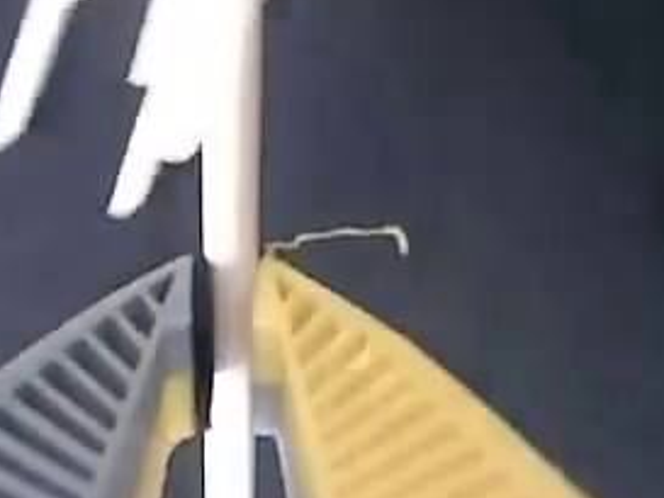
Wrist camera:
<question>camera distance: pixel 147,341 less than pixel 266,183?
1: No
2: Yes</question>
<answer>2: Yes</answer>
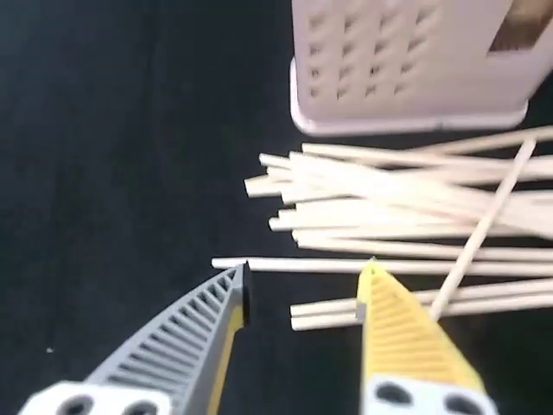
<question>camera distance: pixel 499,379 less than pixel 448,127?
1: Yes
2: No</question>
<answer>1: Yes</answer>
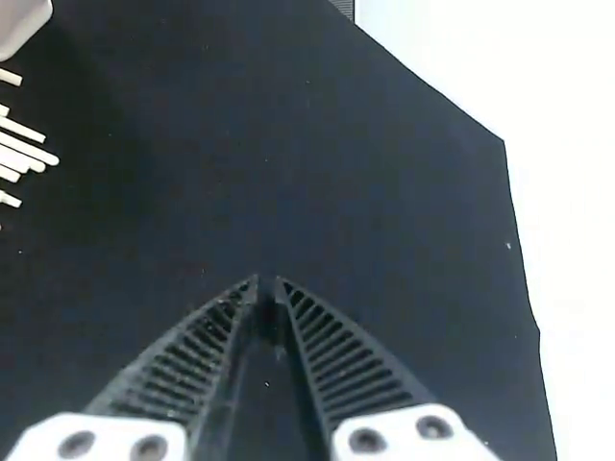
<question>camera distance: pixel 475,368 less than pixel 179,201?
1: Yes
2: No</question>
<answer>2: No</answer>
